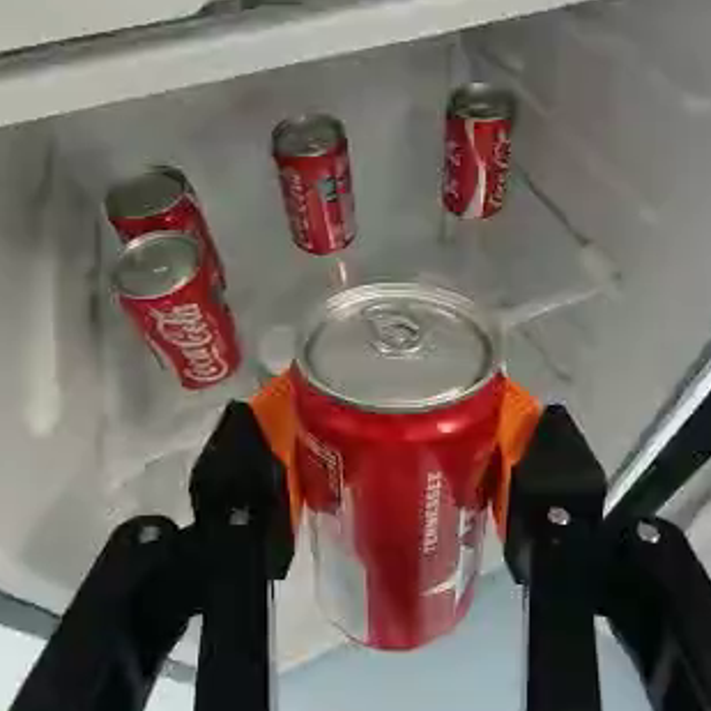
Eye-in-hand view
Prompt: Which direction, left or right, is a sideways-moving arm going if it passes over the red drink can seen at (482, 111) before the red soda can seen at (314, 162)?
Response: left

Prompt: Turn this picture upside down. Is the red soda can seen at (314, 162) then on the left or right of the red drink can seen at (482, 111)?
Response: right

